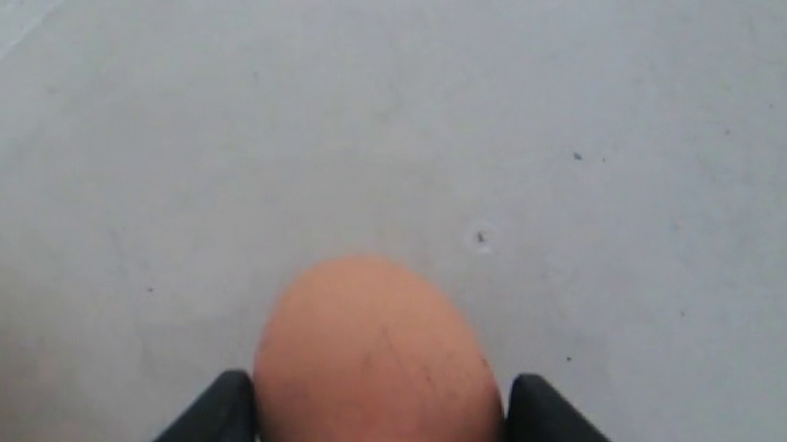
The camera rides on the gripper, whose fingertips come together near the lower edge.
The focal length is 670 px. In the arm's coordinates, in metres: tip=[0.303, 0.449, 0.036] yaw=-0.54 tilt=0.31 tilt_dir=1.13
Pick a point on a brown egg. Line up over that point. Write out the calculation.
Brown egg: pixel (377, 420)
Going straight down, the gripper lands at: (382, 421)
Offset right in the picture ≈ 0.000 m
Offset up in the picture ≈ 0.004 m
Picture right, in the arm's axes = (cos(yaw), sin(yaw)) = (cos(-0.54), sin(-0.54)) = (0.858, -0.514)
Picture up, in the arm's axes = (-sin(yaw), cos(yaw)) = (0.514, 0.858)
Move = offset right × picture right + offset up × picture up = 0.000 × (0.858, -0.514) + 0.004 × (0.514, 0.858) = (0.002, 0.003) m
Target = tip + move = (0.303, 0.449) + (0.002, 0.003) = (0.305, 0.452) m
Distance to move = √(0.002² + 0.003²) = 0.004 m
Lined up to begin with (within 0.02 m)? 0.004 < 0.02, so yes
